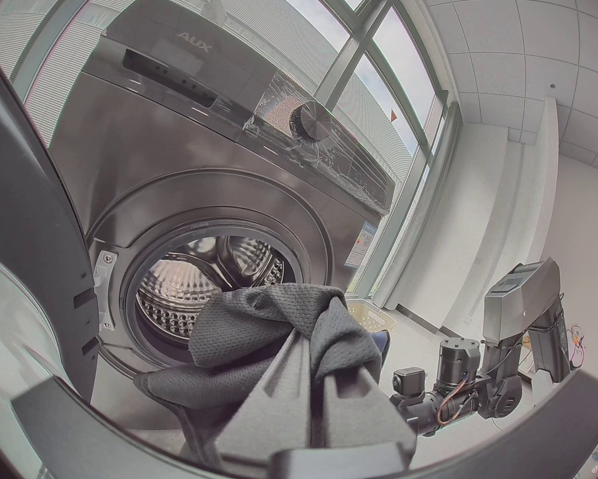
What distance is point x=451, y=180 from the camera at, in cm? roughly 192.8 centimeters
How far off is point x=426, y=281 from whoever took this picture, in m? roughly 2.029 meters
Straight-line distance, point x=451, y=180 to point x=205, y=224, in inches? roughly 109.0 inches
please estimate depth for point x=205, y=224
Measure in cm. roughly 23.4 centimeters
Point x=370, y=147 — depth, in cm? roughly 138.8 centimeters
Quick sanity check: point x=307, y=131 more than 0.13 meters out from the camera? yes
